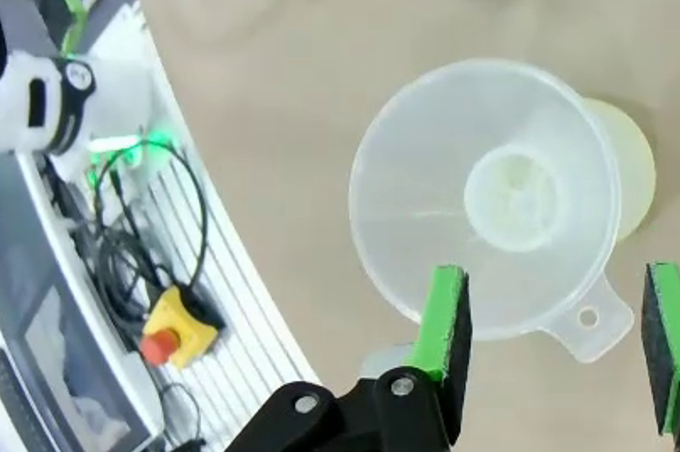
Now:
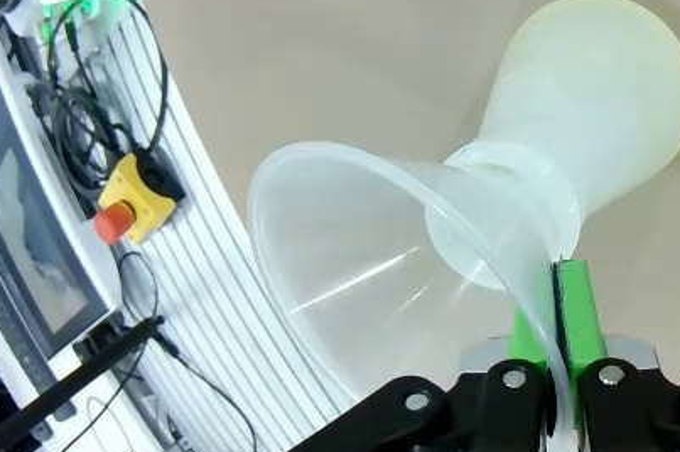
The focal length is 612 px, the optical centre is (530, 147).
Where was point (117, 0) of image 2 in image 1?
[157, 151]
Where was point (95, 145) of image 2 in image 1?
[137, 283]
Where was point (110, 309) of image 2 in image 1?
[152, 434]
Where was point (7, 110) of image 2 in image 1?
[52, 250]
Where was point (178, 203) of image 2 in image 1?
[218, 332]
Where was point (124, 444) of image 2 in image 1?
out of view
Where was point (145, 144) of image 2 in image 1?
[186, 280]
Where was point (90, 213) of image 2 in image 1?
[131, 346]
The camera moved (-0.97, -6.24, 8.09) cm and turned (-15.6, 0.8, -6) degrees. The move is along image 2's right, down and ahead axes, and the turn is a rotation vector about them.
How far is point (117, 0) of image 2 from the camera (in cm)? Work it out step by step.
Same point in image 1: (157, 151)
Lens distortion: too large to triangulate
Depth by eye ≈ 56.9 cm
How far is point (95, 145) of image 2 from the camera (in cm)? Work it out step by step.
Same point in image 1: (137, 283)
Lens distortion: too large to triangulate
Depth by eye ≈ 62.5 cm
